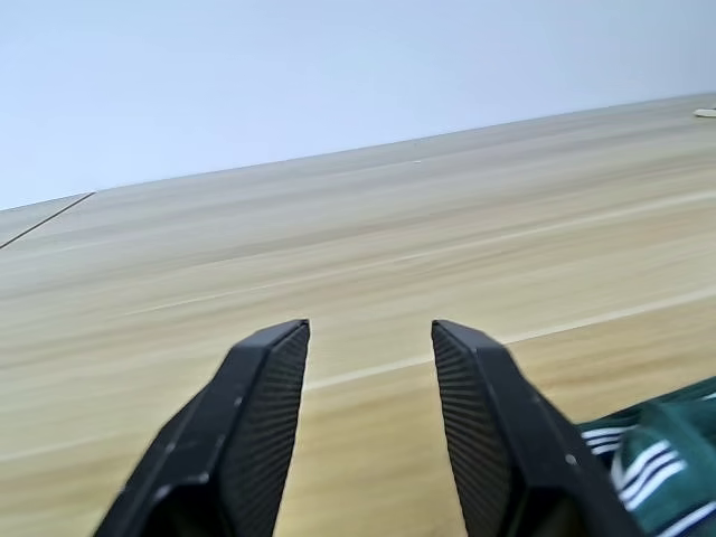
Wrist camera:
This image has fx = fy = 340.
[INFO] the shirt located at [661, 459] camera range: 122 mm.
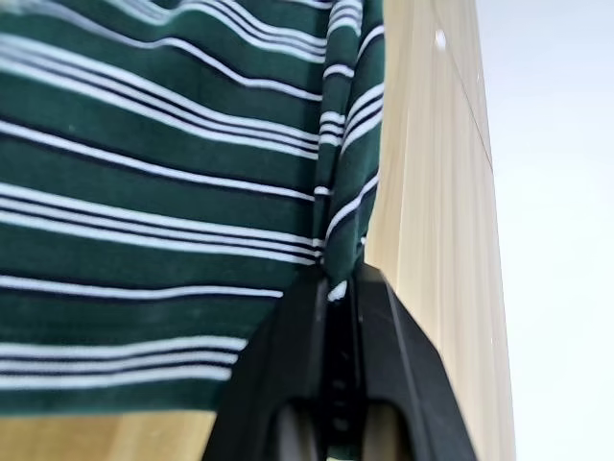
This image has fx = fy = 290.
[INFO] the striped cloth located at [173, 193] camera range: 98 mm.
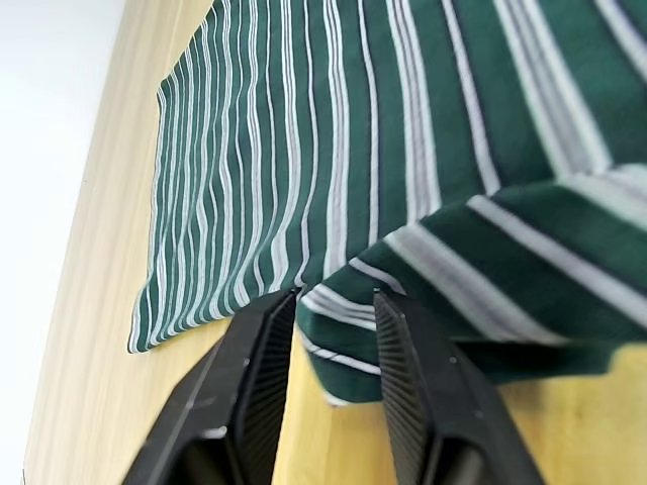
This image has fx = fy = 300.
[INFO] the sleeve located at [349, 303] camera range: 104 mm.
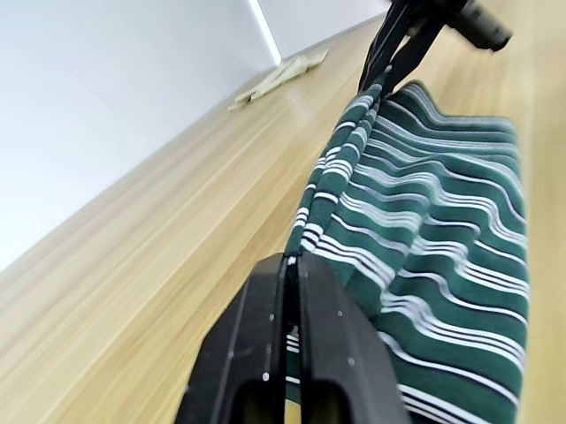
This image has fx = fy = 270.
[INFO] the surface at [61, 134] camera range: 591 mm.
